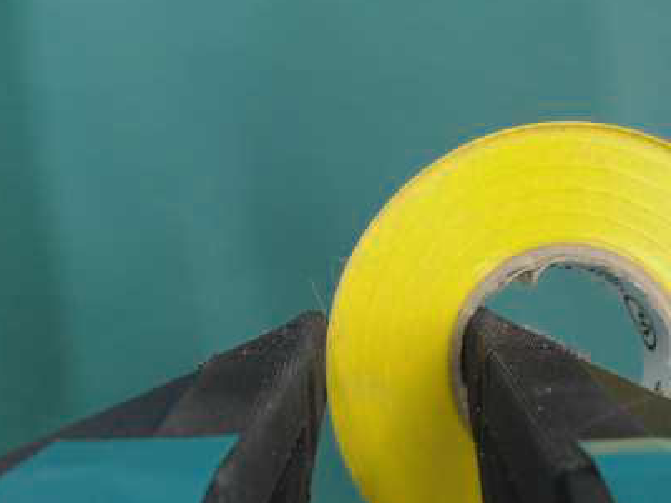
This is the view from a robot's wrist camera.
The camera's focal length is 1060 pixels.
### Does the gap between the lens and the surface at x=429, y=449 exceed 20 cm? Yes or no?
no

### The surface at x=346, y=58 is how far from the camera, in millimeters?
263 mm

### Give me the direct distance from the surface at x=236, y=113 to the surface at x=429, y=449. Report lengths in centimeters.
13.0 cm

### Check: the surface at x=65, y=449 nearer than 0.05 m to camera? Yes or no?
no

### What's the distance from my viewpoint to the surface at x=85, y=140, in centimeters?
26.4 cm

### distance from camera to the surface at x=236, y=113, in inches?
10.4 in

